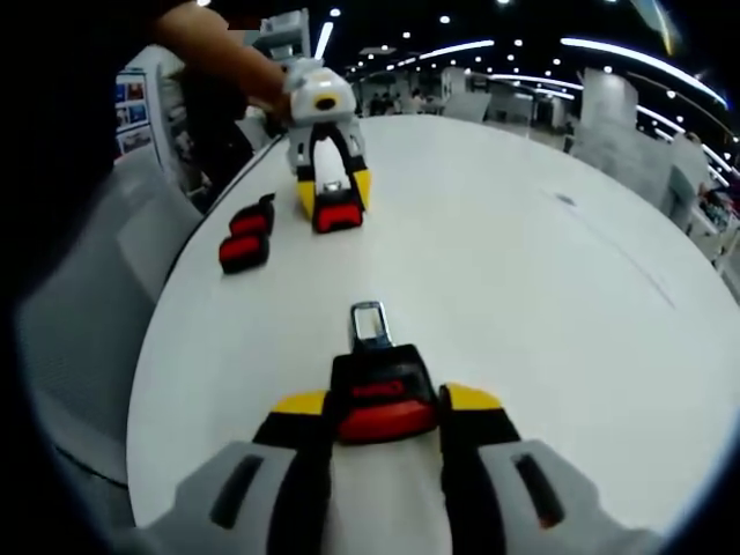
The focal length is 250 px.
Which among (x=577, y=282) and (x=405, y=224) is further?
(x=405, y=224)

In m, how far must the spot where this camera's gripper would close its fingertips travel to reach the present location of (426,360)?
0.03

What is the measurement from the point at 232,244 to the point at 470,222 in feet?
0.81

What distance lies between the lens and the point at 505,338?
14.4 centimetres

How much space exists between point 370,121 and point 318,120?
1111mm

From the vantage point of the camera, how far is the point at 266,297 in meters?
0.19

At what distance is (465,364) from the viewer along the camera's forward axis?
0.440 ft

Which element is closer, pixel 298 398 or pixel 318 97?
pixel 298 398

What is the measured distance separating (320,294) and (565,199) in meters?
0.42

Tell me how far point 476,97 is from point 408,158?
1.23 meters

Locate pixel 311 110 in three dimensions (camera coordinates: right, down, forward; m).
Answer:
(-0.075, -0.196, 0.217)

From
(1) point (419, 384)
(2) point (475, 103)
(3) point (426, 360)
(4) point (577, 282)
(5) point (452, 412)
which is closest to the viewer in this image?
(5) point (452, 412)

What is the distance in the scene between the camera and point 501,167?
0.42 metres

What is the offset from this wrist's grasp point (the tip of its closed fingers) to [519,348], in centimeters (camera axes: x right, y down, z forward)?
(8.8, -2.0, 1.1)

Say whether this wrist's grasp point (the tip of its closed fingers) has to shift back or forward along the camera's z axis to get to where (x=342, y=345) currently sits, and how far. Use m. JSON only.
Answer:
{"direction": "forward", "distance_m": 0.026}

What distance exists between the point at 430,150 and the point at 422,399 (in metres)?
0.56

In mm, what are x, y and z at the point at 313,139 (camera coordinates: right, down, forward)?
(-83, -188, 269)

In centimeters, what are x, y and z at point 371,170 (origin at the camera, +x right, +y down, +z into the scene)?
(-1.2, -20.5, 40.7)

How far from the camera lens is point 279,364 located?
14.2cm

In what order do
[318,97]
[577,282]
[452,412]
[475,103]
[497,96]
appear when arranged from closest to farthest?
[452,412] < [577,282] < [318,97] < [475,103] < [497,96]

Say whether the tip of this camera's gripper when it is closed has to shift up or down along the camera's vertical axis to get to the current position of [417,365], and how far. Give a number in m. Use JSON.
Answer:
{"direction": "up", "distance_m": 0.022}

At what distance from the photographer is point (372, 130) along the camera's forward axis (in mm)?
837

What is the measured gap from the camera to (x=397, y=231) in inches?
9.63

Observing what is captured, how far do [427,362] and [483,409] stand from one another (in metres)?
0.06

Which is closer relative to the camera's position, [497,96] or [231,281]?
[231,281]

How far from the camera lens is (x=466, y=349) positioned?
0.465 feet

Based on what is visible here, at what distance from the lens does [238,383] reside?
0.13m
